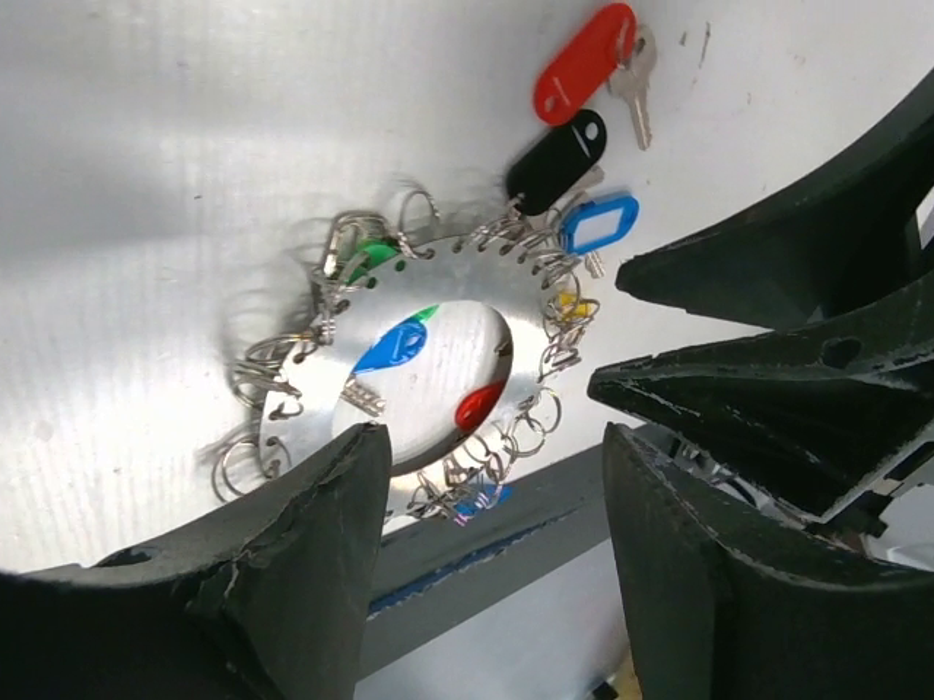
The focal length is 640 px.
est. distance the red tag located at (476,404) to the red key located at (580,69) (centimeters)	15.2
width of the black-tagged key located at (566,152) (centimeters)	2.1
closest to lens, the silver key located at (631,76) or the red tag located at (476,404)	silver key
